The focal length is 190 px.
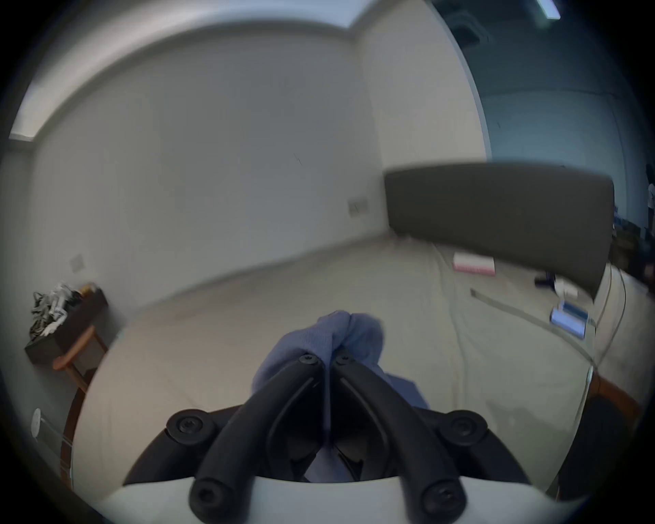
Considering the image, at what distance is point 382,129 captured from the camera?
3.931 ft

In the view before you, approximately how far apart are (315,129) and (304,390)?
139.3cm

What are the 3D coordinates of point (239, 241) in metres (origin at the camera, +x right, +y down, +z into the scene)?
(-0.533, -0.130, 1.096)

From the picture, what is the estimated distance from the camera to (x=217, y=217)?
3.278ft

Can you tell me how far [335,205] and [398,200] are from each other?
454 millimetres

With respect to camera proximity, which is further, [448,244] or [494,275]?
[448,244]

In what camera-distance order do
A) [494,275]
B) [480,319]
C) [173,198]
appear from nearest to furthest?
1. [480,319]
2. [494,275]
3. [173,198]

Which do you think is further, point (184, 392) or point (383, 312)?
point (383, 312)

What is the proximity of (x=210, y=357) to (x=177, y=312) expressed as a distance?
0.484 m

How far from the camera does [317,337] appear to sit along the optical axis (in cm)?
10.6

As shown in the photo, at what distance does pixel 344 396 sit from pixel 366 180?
57.89 inches

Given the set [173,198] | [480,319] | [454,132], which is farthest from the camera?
[173,198]

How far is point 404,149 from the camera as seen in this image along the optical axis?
3.669 ft

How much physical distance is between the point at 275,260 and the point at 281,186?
18.53 inches

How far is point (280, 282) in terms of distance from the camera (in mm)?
933

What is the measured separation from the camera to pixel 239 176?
990 millimetres

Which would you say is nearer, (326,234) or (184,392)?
(184,392)

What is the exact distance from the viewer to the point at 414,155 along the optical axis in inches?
41.88

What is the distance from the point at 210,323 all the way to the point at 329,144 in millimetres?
1258

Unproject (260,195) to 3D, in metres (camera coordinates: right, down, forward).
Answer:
(-0.406, -0.404, 1.076)

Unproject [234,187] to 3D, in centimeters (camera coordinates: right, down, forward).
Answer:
(-54.6, -44.3, 99.7)

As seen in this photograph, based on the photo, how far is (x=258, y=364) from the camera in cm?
46.3

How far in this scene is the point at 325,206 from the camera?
1.273 meters
